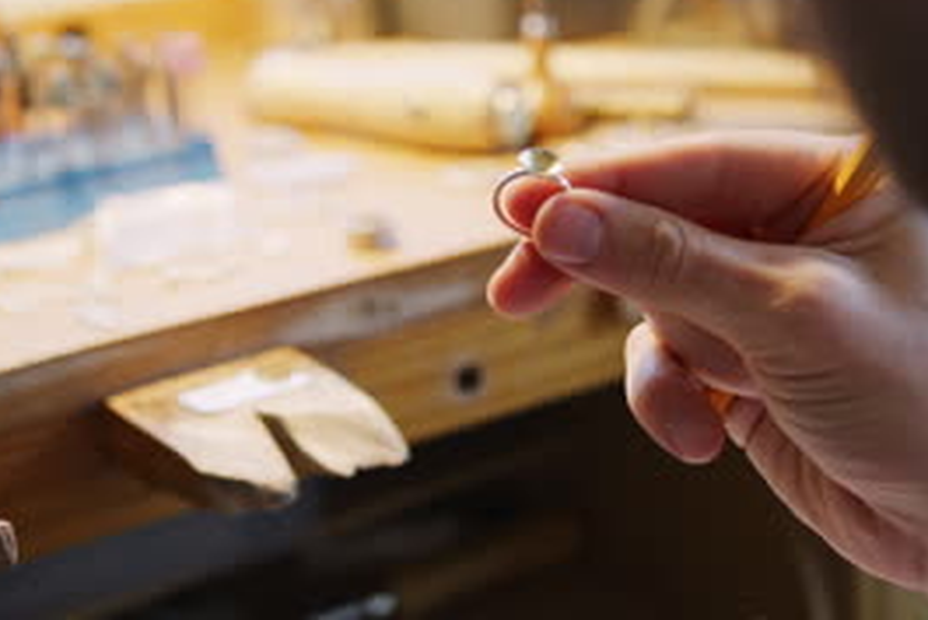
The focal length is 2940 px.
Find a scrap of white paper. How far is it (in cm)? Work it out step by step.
Pixel: (239, 390)
Opposite edges: (183, 404), (309, 376)
Span in the image = sqrt((309 - 183)**2 + (404 - 376)**2) = 129 px
Real span ~ 4.5 cm
Depth = focal length * real span / span in the image = 2940 * 4.5 / 129 = 102.6 cm
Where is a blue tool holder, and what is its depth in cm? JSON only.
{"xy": [26, 194], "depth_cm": 118.2}
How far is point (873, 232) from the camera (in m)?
0.88
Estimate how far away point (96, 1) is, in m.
1.50
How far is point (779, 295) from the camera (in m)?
0.84
